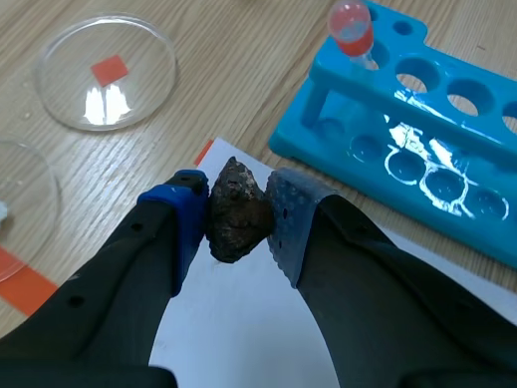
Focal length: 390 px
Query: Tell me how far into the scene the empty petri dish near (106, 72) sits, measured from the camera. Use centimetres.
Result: 25.7 cm
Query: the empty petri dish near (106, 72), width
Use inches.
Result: 3.7 in
